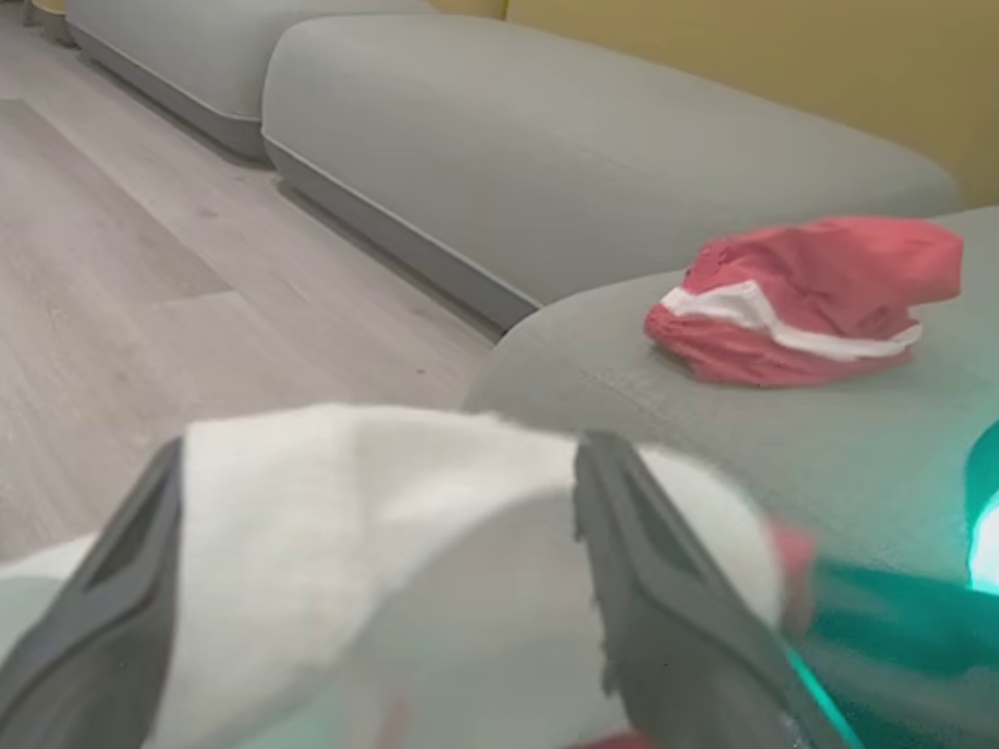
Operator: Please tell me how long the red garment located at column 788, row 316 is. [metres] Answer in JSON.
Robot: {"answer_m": 0.200}
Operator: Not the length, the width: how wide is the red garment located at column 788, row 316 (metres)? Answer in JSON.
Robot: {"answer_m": 0.106}
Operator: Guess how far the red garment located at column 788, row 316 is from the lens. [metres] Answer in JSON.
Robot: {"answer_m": 0.613}
